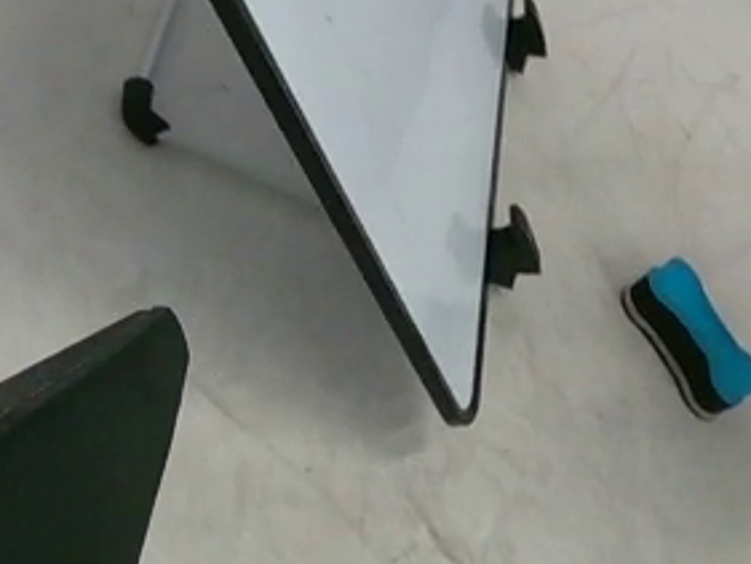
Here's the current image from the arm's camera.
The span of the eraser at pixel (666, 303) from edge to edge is 3.3 centimetres.
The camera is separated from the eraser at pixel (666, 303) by 47.5 centimetres.
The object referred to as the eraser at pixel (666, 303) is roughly 7.0 centimetres long.
